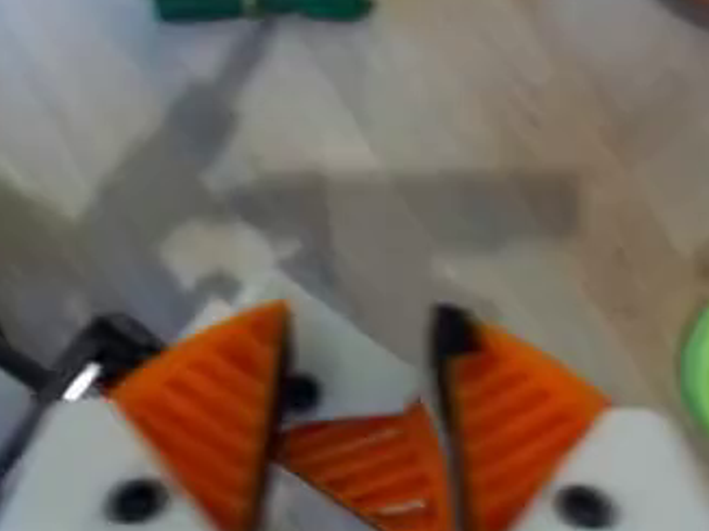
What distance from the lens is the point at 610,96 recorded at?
36.9cm

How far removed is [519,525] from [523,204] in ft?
0.875

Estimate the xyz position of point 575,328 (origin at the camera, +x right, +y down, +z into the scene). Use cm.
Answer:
(10.5, 3.0, 37.9)

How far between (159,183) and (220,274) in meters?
0.050

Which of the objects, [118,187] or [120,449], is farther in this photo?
[118,187]

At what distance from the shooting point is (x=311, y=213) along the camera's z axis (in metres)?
0.368

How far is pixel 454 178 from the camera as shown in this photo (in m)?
0.369

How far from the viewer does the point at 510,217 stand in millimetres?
372

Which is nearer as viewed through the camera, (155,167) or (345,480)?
(345,480)

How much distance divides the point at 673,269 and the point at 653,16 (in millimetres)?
117

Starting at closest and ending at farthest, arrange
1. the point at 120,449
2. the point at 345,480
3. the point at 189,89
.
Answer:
the point at 120,449
the point at 345,480
the point at 189,89

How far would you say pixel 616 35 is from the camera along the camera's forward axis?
36.6 cm

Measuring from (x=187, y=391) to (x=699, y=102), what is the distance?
30.7cm

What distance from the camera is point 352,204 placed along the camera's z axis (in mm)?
369

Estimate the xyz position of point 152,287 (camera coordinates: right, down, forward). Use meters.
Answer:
(-0.094, 0.010, 0.369)

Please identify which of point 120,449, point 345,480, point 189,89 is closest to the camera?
point 120,449

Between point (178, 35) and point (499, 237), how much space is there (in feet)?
0.566

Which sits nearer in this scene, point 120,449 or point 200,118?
point 120,449

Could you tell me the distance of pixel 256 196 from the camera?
36.7 centimetres

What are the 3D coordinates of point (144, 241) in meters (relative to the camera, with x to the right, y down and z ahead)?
(-0.098, -0.011, 0.367)

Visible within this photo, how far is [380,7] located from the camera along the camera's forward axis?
14.18 inches

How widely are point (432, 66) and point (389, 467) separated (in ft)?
0.688

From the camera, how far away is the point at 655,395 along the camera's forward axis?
0.384 meters
